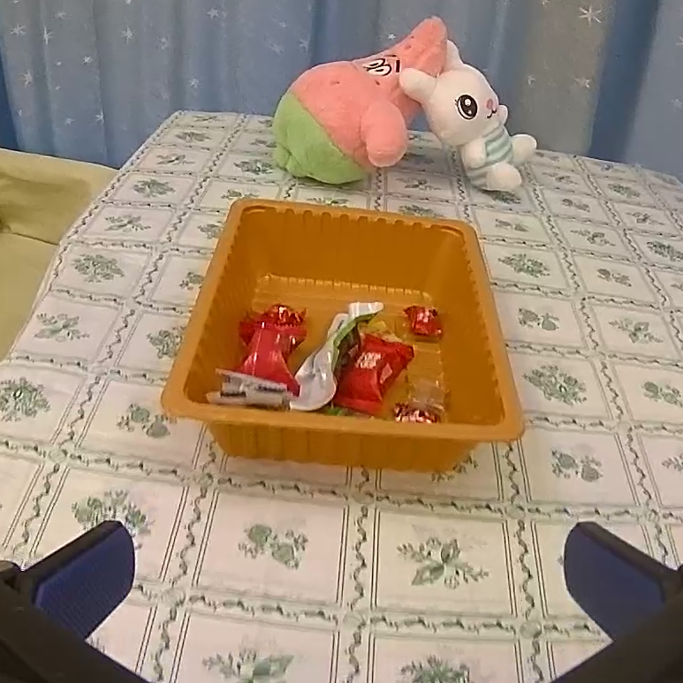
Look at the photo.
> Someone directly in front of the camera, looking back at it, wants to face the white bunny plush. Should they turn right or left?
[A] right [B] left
[B] left
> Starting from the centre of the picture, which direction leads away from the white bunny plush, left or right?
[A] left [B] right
[A] left
